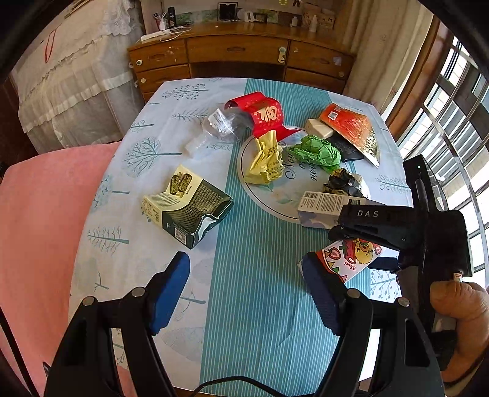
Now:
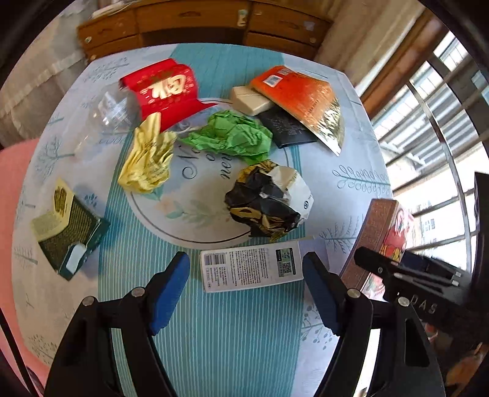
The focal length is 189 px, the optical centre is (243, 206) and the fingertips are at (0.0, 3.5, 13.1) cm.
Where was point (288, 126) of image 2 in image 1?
[346, 148]
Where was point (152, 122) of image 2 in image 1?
[272, 136]
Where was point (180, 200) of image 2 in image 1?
[287, 192]
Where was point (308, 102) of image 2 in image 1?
[356, 131]
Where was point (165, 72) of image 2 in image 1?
[263, 102]
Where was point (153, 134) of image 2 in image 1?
[274, 143]
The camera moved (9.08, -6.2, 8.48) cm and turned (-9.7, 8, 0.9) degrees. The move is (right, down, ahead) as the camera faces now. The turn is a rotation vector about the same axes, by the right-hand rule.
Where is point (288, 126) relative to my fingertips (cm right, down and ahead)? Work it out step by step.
Same point in image 1: (346, 148)
Lens distortion: too large to triangulate
Estimated depth ≈ 22.2 cm
Right of the camera ≈ 5.7 cm
Down from the camera ≈ -10.2 cm
From the fingertips = (right, down, depth) − fingertips = (5.7, -10.2, 22.2) − (0.0, 3.5, 13.1) = (5.7, -13.7, 9.1) cm
Between the fingers? no
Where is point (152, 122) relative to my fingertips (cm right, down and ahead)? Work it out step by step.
Same point in image 1: (272, 136)
Lens distortion: too large to triangulate
Estimated depth ≈ 15.1 cm
Right of the camera ≈ -8.6 cm
Down from the camera ≈ -7.9 cm
From the fingertips = (right, down, depth) − fingertips = (-8.6, -7.9, 15.1) − (0.0, 3.5, 13.1) = (-8.6, -11.4, 2.0) cm
Between the fingers? no
